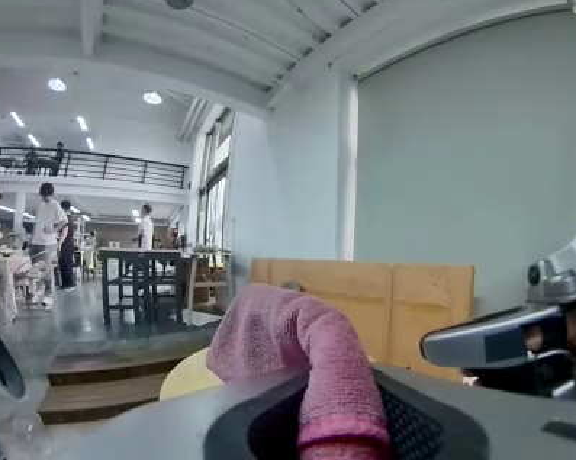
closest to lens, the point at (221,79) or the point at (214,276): the point at (221,79)
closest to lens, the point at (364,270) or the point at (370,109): the point at (364,270)
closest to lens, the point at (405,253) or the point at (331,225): the point at (405,253)
